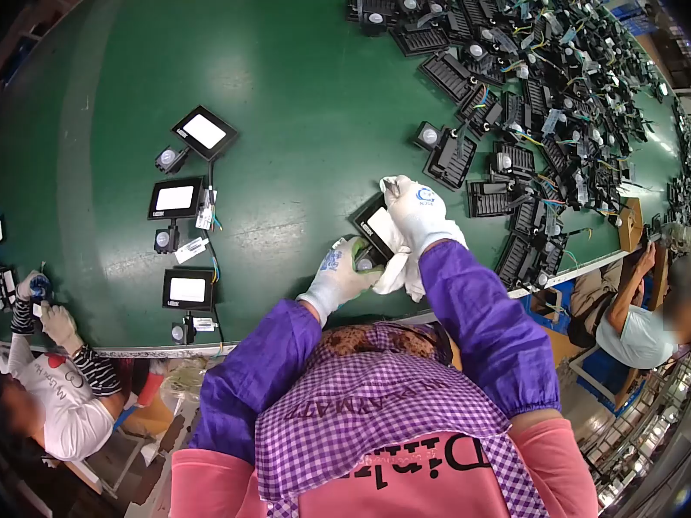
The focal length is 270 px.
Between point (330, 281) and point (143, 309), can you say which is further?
point (143, 309)

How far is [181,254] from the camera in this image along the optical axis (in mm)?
424

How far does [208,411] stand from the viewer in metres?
0.218

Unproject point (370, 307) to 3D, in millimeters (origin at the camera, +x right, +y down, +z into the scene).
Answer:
(48, 94, 513)

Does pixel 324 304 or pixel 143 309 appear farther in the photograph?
pixel 143 309

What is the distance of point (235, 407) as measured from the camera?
255mm

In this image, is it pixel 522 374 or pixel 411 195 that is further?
pixel 411 195

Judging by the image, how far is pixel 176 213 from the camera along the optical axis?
37.7 centimetres

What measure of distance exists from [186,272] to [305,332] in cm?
25.9

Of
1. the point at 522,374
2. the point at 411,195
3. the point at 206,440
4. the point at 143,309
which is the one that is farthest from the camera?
the point at 143,309

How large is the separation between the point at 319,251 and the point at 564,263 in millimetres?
628

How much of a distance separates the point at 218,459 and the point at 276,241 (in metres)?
0.349

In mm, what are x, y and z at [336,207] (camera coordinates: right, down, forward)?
(-16, -88, 453)

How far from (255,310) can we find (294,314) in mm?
181

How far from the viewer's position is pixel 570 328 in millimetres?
905

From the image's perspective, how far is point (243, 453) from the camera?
0.206m

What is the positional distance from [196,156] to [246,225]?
15.2 centimetres

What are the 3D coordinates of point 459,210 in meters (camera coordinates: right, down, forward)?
(0.220, -0.096, 0.480)

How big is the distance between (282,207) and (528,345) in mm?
413

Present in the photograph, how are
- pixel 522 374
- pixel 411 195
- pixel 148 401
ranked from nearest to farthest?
pixel 522 374
pixel 411 195
pixel 148 401

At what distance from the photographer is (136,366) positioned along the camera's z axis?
613 mm

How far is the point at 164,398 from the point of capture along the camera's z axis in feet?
1.154

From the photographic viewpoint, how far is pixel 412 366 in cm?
29.0
